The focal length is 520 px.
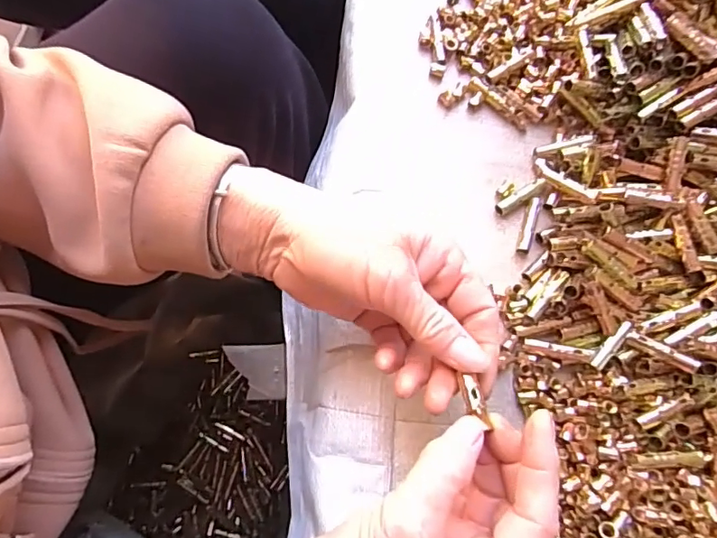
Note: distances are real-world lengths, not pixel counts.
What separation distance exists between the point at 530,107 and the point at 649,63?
7.7cm

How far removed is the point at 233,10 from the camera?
0.313 metres

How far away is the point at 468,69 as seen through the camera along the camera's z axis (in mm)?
378

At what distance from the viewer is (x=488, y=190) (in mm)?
361

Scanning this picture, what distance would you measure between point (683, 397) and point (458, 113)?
9.15 inches

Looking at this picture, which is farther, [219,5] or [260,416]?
[260,416]

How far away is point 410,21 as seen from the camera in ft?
1.255

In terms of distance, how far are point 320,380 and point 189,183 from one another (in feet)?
0.485

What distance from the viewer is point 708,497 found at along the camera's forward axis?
285 mm

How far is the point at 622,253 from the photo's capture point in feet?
1.085

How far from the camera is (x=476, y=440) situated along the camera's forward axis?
230mm

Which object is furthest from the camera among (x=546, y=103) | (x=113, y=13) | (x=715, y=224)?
(x=546, y=103)

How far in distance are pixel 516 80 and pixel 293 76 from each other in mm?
158

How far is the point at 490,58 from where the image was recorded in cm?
37.9

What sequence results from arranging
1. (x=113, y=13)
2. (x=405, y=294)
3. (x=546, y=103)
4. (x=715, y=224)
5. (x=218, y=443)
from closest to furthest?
(x=405, y=294), (x=113, y=13), (x=715, y=224), (x=546, y=103), (x=218, y=443)

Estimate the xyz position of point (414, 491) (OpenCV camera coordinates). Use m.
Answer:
(0.023, 0.090, 0.212)

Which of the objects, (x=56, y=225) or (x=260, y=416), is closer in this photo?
(x=56, y=225)

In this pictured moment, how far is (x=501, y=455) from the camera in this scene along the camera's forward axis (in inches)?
9.47

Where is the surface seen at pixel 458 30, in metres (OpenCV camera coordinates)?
(0.073, -0.174, 0.383)

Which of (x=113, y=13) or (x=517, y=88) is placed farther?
(x=517, y=88)

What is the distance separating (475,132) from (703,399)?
22.0cm

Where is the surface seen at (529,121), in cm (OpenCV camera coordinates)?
(12.2, -10.6, 37.5)

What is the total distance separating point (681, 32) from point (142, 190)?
0.345 metres
